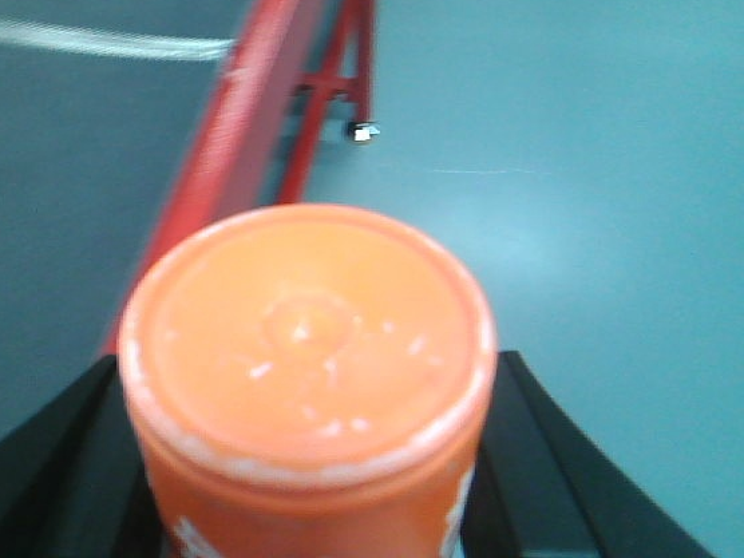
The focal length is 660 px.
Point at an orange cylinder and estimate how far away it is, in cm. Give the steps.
Location: (308, 356)
Endpoints: (123, 381), (491, 381)
Apparent size = 491 - 123 = 368 px
Real size ~ 4.9 cm
Depth = focal length * real size / apparent size = 660 * 4.9 / 368 = 8.8 cm
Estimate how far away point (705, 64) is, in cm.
172.8
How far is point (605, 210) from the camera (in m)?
1.507
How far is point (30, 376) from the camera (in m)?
0.423
